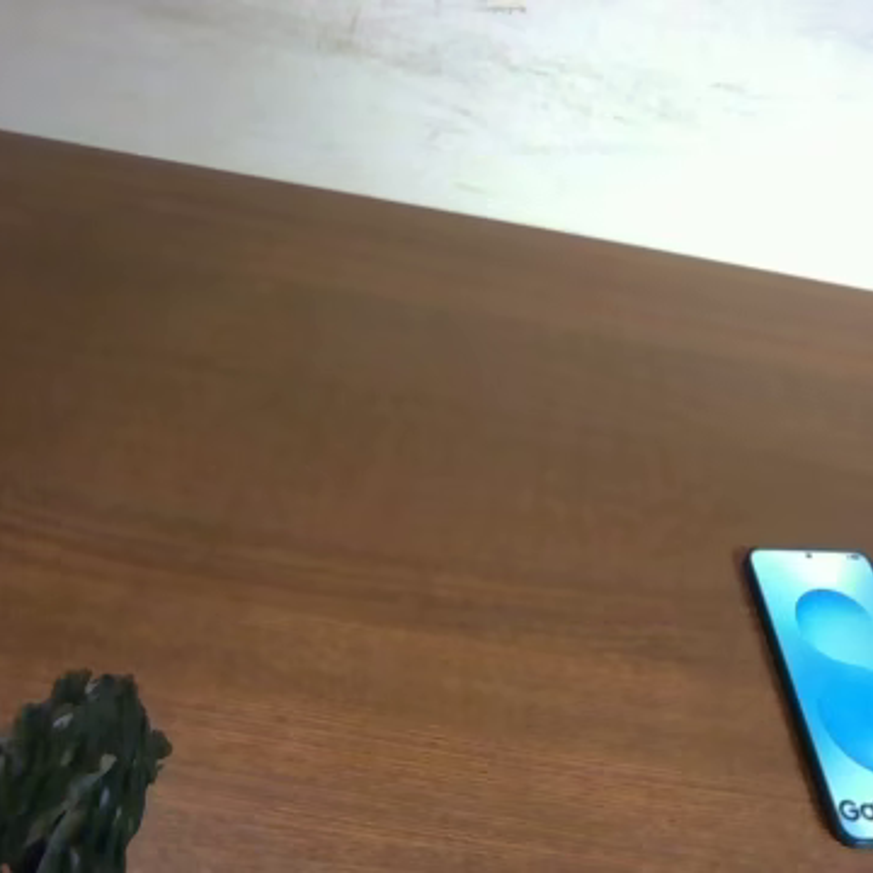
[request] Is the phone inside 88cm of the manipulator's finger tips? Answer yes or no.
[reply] Yes
